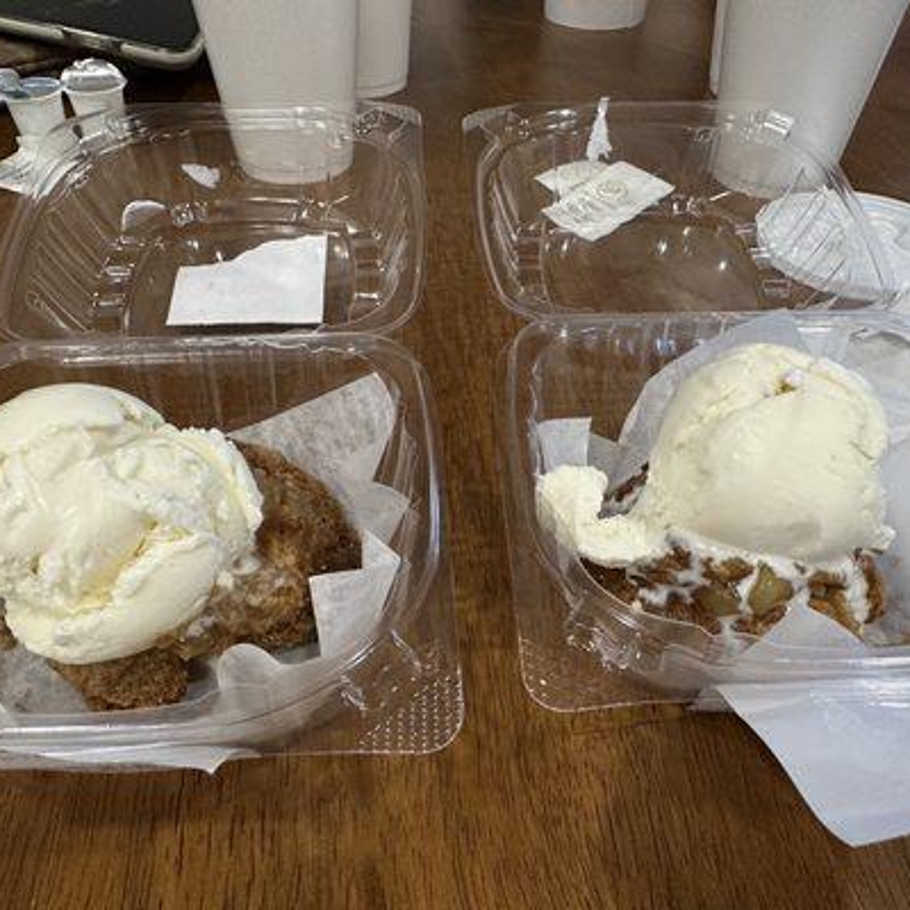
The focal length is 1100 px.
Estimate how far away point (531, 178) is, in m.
0.424
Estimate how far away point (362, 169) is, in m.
0.416
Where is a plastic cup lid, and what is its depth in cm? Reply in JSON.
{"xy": [840, 255], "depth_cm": 38.6}
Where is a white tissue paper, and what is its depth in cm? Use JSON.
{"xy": [237, 672], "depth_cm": 25.2}
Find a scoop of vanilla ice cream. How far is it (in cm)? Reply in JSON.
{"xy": [747, 467], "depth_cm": 27.4}
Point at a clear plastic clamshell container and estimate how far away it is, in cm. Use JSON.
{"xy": [212, 214], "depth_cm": 42.0}
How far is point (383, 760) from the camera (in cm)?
26.6
